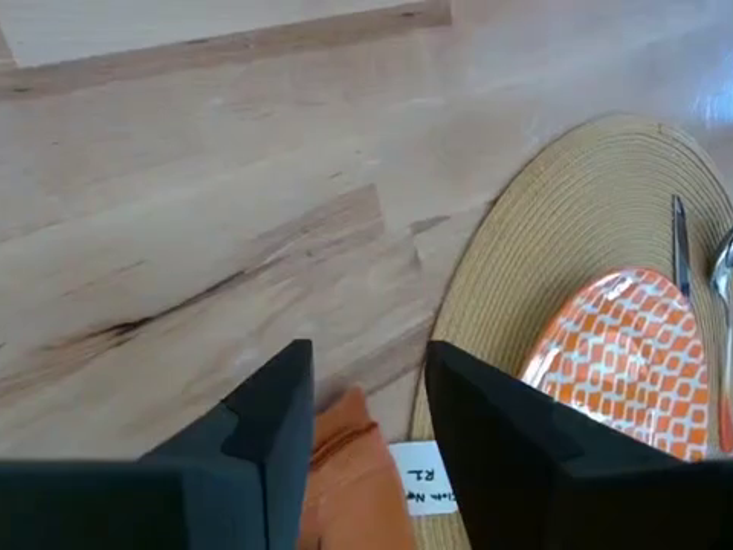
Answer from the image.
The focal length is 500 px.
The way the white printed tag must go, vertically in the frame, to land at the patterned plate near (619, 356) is up.
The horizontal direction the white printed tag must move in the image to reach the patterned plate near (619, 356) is right.
